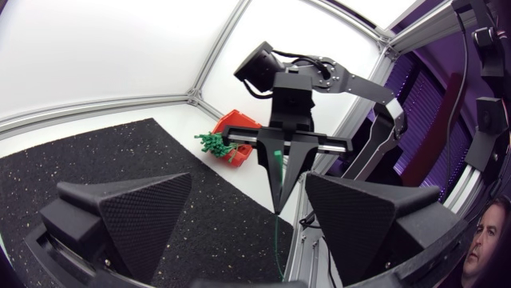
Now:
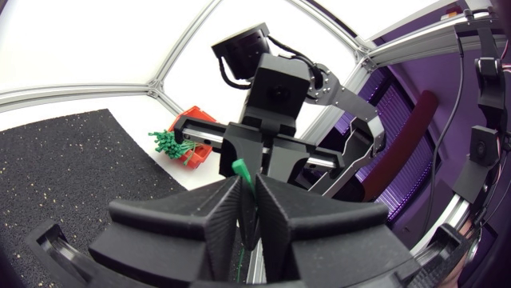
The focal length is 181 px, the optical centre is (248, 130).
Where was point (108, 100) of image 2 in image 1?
[152, 110]
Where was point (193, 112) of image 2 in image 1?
[233, 115]
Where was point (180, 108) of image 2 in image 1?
[220, 113]
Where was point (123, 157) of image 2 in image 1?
[172, 158]
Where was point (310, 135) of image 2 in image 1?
[346, 127]
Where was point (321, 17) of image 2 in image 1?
[340, 12]
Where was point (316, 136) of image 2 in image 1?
[351, 127]
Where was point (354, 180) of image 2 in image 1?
[391, 172]
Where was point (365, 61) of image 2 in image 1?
[387, 50]
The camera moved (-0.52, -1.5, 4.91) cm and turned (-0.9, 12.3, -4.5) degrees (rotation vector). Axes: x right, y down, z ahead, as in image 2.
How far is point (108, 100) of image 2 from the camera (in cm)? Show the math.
Match in image 1: (152, 110)
Lens distortion: too large to triangulate
Depth ≈ 50.2 cm
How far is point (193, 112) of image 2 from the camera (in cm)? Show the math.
Match in image 1: (233, 115)
Lens distortion: small
Without the rotation = (233, 115) rotated by (0.9, -12.3, 4.5) degrees = (194, 109)
Parallax in y = 109 − 112 = -3 px, too small to triangulate
Depth ≈ 68.4 cm
